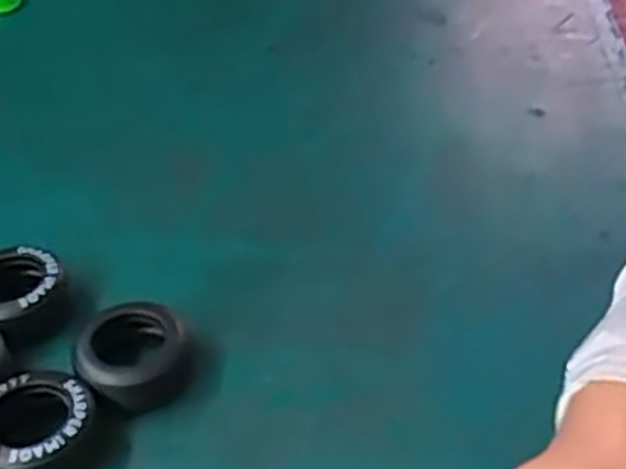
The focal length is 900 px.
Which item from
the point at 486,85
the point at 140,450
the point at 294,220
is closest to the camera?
the point at 140,450

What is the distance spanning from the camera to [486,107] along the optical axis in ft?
1.820

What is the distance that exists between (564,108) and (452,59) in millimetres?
89

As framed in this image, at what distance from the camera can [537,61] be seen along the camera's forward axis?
59.1cm

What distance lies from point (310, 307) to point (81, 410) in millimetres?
122

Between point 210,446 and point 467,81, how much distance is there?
0.311m

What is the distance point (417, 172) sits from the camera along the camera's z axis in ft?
1.688

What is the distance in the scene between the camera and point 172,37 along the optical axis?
2.093 feet

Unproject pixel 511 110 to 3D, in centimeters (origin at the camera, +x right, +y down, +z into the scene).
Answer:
(12.3, -7.7, 55.1)

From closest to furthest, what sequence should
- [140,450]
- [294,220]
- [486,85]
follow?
1. [140,450]
2. [294,220]
3. [486,85]

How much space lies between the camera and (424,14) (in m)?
0.639

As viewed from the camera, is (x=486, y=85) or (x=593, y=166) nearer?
(x=593, y=166)

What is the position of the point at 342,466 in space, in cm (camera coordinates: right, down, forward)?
(1.2, 9.6, 37.1)

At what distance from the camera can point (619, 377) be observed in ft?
0.930

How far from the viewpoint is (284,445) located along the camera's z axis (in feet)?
1.241

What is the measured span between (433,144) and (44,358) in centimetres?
24.9

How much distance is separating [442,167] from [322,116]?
0.280ft

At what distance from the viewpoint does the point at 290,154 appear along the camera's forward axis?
0.534m

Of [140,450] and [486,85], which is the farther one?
[486,85]

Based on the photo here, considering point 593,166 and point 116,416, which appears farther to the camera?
point 593,166

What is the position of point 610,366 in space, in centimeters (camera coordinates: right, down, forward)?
(9.8, 4.3, 29.0)

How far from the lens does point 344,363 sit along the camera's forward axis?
0.418 m

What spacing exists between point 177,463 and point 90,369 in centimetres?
5.3
